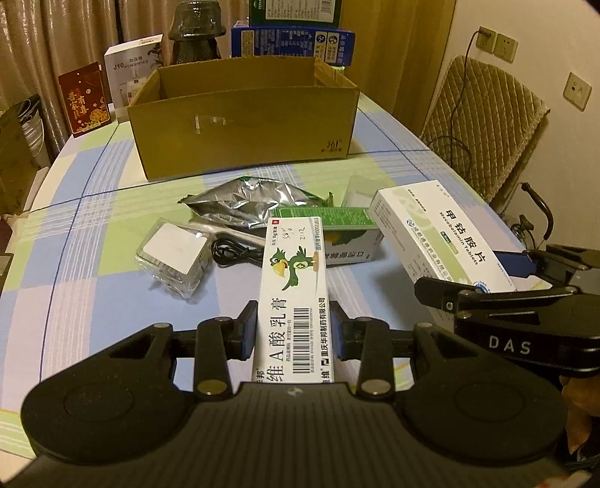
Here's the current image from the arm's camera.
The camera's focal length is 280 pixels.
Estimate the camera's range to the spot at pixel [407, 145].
It's roughly 52.9cm from the lens.
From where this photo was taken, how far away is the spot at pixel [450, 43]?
It's roughly 77.4cm from the lens.
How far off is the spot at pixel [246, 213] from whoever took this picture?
Estimated at 32.5cm.
